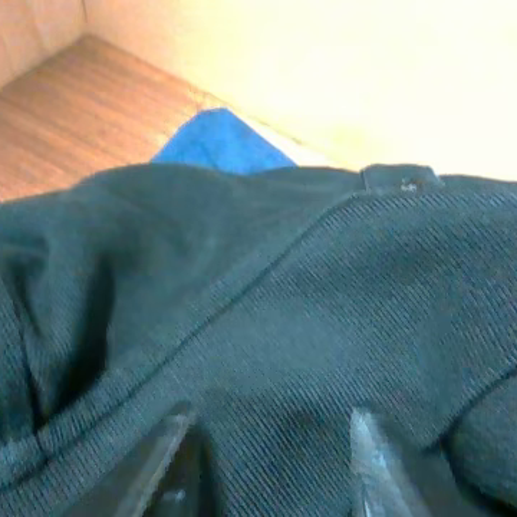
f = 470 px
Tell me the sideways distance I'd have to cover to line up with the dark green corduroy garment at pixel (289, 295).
Taken left-right from the claw, the dark green corduroy garment is located 0.003 meters to the right.
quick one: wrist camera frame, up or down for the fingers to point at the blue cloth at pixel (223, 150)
To aim directly at the blue cloth at pixel (223, 150), the end effector must shift, in its own camera frame, up.
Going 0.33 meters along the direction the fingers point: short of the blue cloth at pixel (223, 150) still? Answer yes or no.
no
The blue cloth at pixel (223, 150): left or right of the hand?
To bring the tool in line with the blue cloth at pixel (223, 150), nudge it left.
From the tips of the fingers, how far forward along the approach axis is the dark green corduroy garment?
The gripper's remaining advance to be level with the dark green corduroy garment is 0.024 meters.
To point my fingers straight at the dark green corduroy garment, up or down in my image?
In my own camera frame, to point at the dark green corduroy garment I have to go up.
